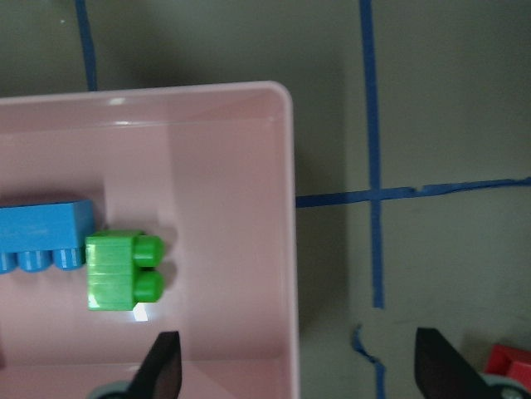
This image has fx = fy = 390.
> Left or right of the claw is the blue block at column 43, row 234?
left
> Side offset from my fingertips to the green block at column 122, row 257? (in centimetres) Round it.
left: 13 centimeters
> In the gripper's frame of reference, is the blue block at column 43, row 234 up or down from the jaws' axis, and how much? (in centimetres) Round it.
up: 1 centimeter
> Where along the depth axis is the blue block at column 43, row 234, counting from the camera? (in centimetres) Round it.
31 centimeters
